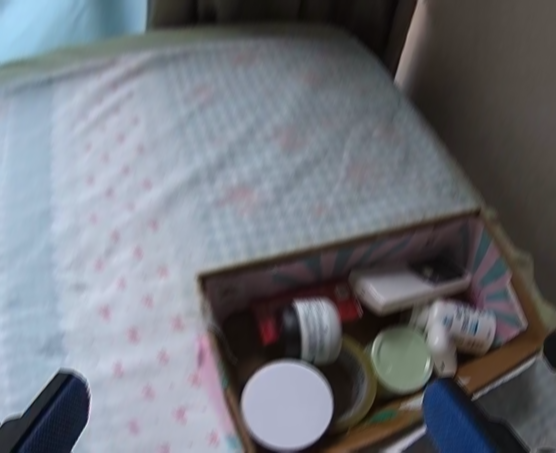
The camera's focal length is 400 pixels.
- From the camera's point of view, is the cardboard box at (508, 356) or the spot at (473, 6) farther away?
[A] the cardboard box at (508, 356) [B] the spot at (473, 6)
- B
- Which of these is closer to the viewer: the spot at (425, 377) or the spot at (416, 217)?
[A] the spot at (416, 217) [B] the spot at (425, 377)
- B
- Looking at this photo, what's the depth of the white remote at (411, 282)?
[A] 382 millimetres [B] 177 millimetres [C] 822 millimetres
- A
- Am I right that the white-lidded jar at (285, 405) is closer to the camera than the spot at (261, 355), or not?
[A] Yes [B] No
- A
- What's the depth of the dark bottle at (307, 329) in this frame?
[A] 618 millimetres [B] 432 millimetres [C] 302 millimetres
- C
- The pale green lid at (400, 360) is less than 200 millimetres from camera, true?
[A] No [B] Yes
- A
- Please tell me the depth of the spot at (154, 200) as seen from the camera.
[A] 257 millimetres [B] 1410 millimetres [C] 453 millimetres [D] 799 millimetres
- C
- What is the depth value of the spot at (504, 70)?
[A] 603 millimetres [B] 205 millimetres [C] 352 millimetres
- A
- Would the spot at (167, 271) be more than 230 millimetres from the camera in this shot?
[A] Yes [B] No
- A
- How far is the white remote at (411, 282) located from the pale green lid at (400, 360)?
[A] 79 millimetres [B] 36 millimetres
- A
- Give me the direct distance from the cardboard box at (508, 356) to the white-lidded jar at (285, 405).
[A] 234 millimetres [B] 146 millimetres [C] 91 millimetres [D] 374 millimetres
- A
